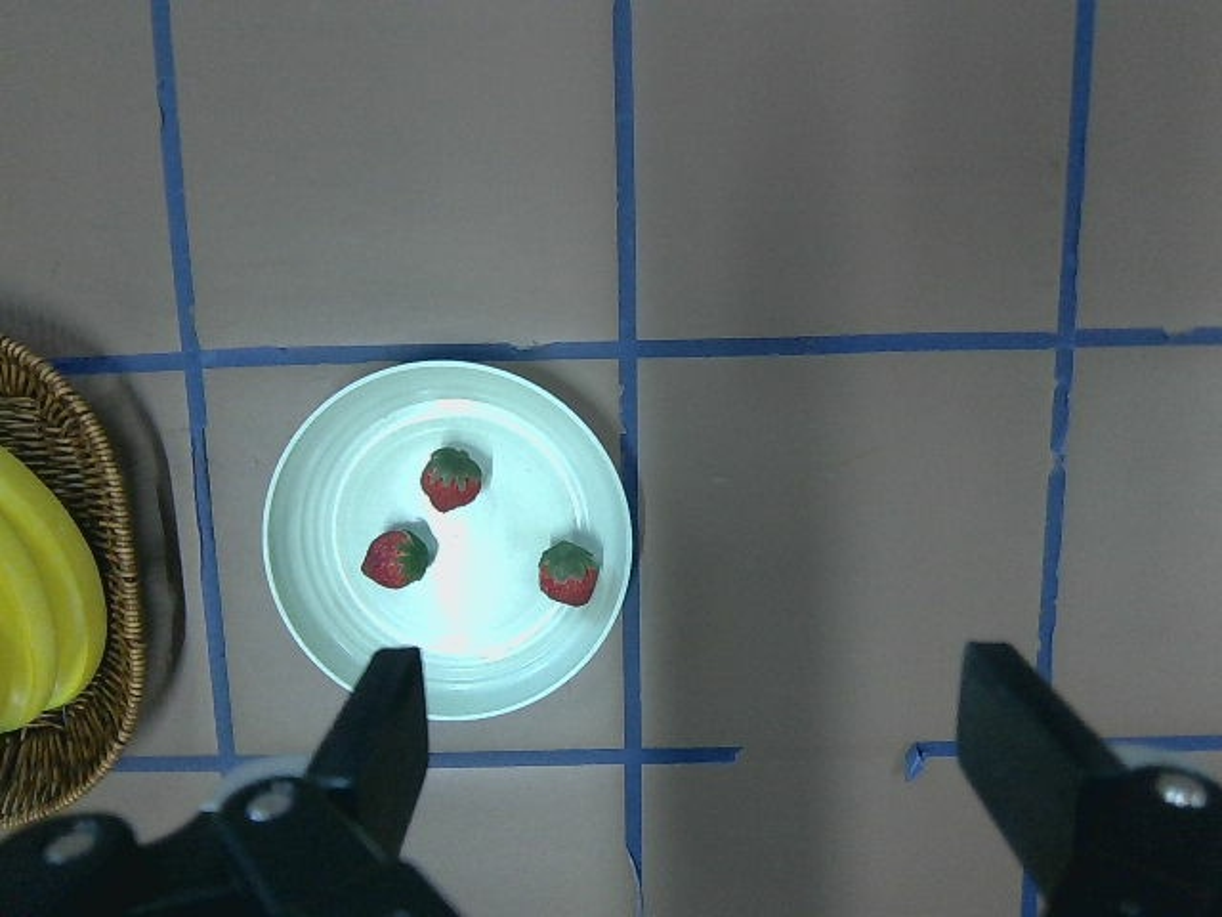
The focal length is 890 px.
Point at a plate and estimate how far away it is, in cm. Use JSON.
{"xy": [478, 660], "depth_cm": 50.8}
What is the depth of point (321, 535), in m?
0.494
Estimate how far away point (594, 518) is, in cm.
49.1
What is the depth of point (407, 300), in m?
0.483
